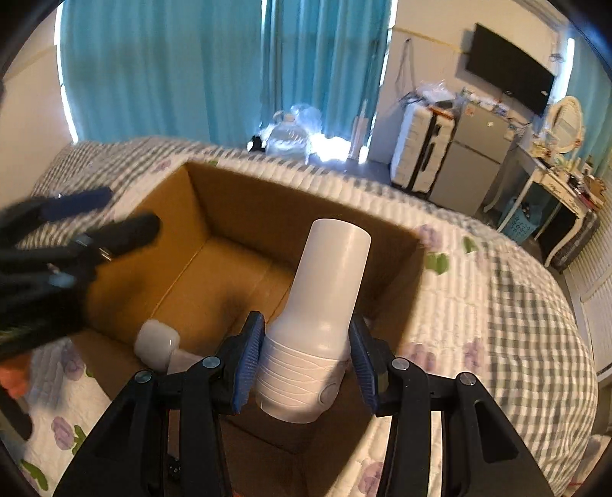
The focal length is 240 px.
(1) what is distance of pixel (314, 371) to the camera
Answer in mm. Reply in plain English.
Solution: It's about 92 millimetres away.
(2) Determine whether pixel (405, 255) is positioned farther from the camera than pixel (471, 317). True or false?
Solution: false
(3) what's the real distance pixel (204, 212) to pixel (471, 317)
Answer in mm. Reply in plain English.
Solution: Approximately 326 millimetres.
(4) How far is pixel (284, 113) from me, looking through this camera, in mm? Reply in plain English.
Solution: Its depth is about 1304 millimetres.
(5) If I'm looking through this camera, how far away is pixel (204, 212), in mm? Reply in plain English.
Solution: Roughly 243 millimetres from the viewpoint.
